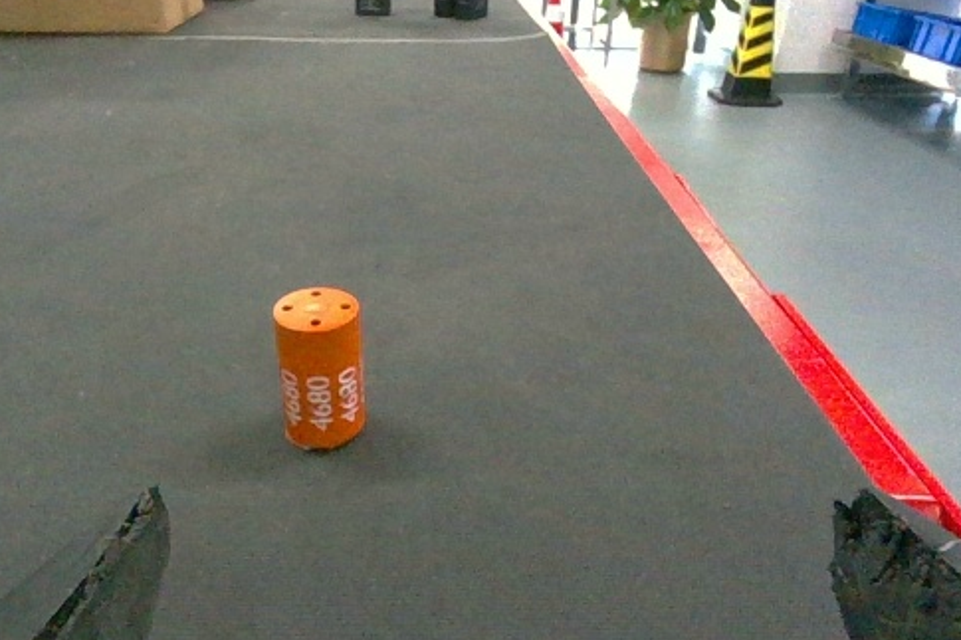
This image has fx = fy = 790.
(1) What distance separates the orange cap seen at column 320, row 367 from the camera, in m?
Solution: 0.399 meters
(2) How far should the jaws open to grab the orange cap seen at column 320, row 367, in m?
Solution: 0.043 meters
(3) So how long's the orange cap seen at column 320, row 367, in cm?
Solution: 8.7 centimeters
